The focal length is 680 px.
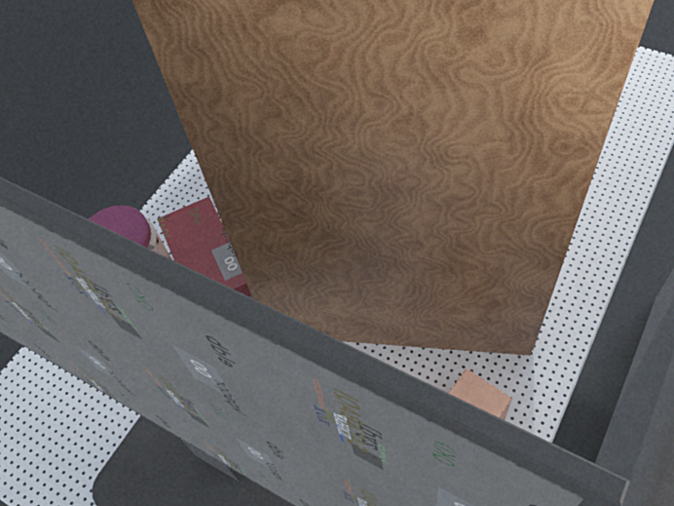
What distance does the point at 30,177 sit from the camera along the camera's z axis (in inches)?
71.21

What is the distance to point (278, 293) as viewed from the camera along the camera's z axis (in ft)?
2.33

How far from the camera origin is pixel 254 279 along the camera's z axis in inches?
27.12

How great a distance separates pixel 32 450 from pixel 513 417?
0.52 meters

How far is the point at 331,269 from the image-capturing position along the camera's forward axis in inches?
25.72

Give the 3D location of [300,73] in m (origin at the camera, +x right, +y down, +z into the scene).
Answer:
(-0.024, -0.117, 0.446)

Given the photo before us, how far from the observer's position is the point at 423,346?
772mm

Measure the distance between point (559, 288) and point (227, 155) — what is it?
1.489 ft

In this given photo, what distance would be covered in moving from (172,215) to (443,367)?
1.176 feet

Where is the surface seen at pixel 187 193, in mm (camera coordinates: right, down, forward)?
(-203, -81, 928)

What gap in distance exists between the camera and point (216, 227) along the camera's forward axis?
0.79m

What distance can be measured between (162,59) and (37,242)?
19.8cm

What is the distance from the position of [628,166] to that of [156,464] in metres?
0.68

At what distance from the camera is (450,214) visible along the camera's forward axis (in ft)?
1.82

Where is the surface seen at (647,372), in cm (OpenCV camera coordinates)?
(49.9, 19.3, 109.7)

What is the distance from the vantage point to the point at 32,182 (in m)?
1.80

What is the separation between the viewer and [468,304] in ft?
2.22
